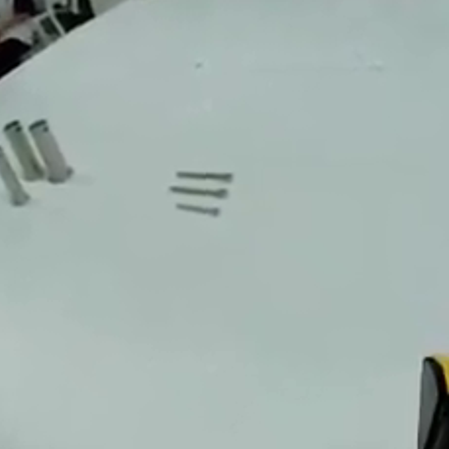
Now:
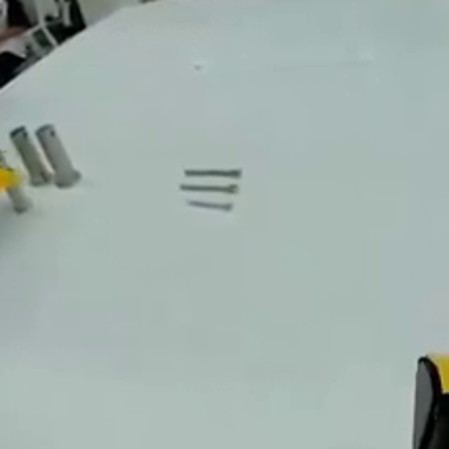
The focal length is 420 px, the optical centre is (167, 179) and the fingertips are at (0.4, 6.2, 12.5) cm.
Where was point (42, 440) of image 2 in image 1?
[26, 436]
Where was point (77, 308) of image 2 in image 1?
[64, 307]
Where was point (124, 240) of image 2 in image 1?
[113, 240]
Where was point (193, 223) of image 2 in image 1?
[184, 224]
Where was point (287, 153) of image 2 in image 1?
[281, 158]
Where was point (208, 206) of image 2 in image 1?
[196, 211]
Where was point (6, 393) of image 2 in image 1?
out of view
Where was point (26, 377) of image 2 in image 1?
[13, 373]
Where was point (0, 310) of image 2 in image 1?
out of view
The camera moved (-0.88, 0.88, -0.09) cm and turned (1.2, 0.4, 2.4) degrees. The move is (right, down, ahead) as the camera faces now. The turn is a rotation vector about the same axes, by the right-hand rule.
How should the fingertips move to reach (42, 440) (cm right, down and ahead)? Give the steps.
Same point in image 1: (26, 436)
Lens distortion: too large to triangulate
Depth ≈ 19.6 cm
Right of the camera ≈ -7.1 cm
Down from the camera ≈ 14.7 cm
From the fingertips = (right, down, depth) - fingertips = (-7.1, 14.7, 19.6) - (0.4, 6.2, 12.5) = (-7.5, 8.5, 7.1) cm
Would closing now pinch that exact spot? no
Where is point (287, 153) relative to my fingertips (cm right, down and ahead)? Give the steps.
Same point in image 1: (281, 158)
Lens distortion: small
Corrected for the turn = (281, 158) rotated by (-1.2, -0.4, -2.4) degrees = (277, 162)
Shift in x = 277 - 287 = -10 px
Pixels from centre = 277 - 167 = 110 px
Depth = (focal length * move right - pixels from centre * move ahead) / shift = (420 * (-0.88) - 110 * (-0.09)) / (-10) = (-369.6 - (-9.9)) / (-10) = -359.7 / (-10) = 36.0 cm
Right of the camera ≈ 10.6 cm
Down from the camera ≈ -2.3 cm
From the fingertips = (right, down, depth) - fingertips = (10.6, -2.3, 36.0) - (0.4, 6.2, 12.5) = (10.2, -8.5, 23.5) cm
Would closing now pinch that exact spot? no
